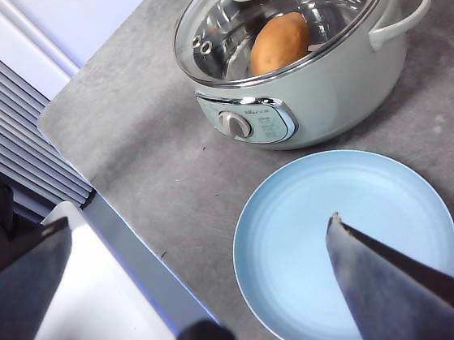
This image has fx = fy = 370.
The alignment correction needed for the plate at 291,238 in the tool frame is 10 cm right and 15 cm down.
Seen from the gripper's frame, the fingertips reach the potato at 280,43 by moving 9 cm right, 4 cm up and 31 cm forward.
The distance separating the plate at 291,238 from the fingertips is 28 cm.
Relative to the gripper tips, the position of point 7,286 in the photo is lower.
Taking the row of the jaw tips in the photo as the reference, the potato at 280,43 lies above it.
